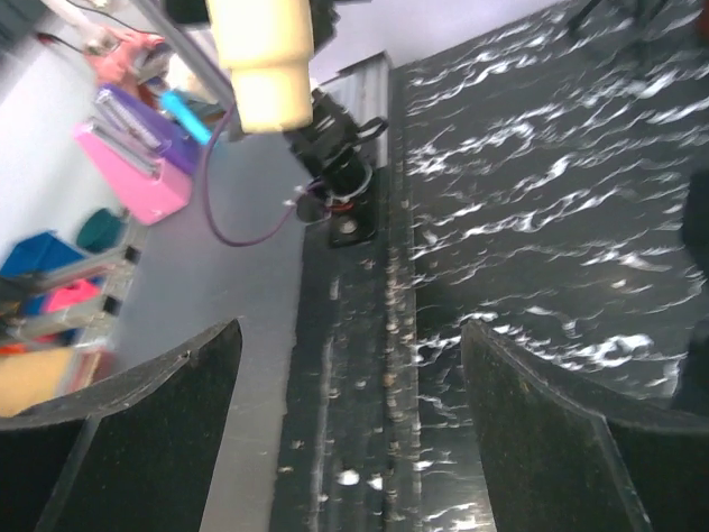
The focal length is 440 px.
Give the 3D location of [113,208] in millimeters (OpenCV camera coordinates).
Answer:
(-1385, -333, 2517)

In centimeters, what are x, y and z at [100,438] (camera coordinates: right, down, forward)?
(-3.9, 2.6, 6.6)

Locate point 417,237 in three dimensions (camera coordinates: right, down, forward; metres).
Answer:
(0.076, -0.034, 0.528)

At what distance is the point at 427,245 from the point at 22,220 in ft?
7.553

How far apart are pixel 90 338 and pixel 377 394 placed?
1.811 ft

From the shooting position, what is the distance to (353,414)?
446mm

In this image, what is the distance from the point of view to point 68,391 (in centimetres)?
65.8

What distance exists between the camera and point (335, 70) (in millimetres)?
808

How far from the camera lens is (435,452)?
387 mm

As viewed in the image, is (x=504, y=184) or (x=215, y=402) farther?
(x=504, y=184)

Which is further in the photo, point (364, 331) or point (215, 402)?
point (364, 331)

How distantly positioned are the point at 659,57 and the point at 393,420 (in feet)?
1.656

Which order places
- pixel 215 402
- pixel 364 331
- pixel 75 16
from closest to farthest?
pixel 215 402, pixel 364 331, pixel 75 16

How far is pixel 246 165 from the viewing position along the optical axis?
0.809 m

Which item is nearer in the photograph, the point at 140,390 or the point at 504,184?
the point at 140,390

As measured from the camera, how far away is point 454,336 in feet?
1.437

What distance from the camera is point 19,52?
219.3 cm

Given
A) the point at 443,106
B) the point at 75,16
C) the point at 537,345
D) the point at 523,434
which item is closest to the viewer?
the point at 523,434

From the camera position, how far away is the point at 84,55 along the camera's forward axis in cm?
125.9

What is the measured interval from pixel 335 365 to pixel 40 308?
0.742 meters

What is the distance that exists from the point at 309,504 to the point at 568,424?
1.314ft

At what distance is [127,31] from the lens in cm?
128.7

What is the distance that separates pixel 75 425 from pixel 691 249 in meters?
0.459
